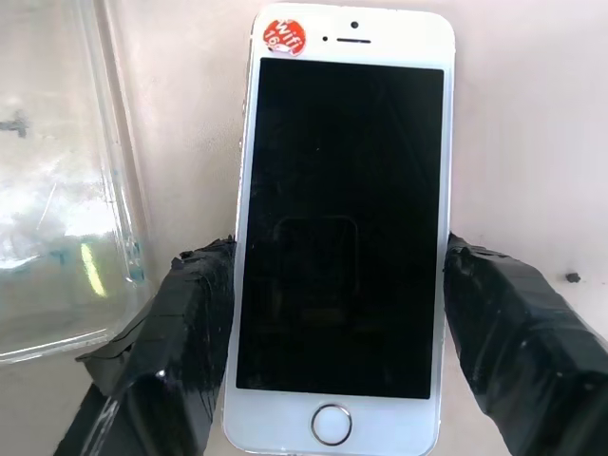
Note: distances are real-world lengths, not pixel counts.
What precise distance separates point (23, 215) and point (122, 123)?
36mm

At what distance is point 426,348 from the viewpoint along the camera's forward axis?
0.091 meters

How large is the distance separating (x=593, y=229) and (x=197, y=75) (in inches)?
4.84

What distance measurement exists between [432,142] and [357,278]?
0.040 meters

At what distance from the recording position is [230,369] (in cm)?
9.2

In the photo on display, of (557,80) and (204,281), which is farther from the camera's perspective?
(557,80)

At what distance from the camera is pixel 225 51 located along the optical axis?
110 mm

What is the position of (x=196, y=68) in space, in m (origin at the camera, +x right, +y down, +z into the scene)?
(-0.030, -0.046, 0.109)

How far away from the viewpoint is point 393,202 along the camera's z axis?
0.094 meters

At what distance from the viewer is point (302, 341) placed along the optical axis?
9.1cm

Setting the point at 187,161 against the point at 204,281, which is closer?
the point at 204,281

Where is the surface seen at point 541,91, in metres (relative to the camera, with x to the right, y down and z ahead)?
(0.071, -0.040, 0.109)

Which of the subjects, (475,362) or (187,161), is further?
(187,161)

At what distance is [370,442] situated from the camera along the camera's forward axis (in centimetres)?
9.0

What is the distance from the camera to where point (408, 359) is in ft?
0.297

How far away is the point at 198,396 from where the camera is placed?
0.066 metres

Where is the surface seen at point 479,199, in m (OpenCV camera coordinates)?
(0.052, -0.008, 0.108)

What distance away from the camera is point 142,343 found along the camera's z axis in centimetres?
6.0

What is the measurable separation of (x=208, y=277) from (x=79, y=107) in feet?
0.220

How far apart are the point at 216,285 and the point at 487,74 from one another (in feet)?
0.321

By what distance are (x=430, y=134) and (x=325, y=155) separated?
0.028 meters
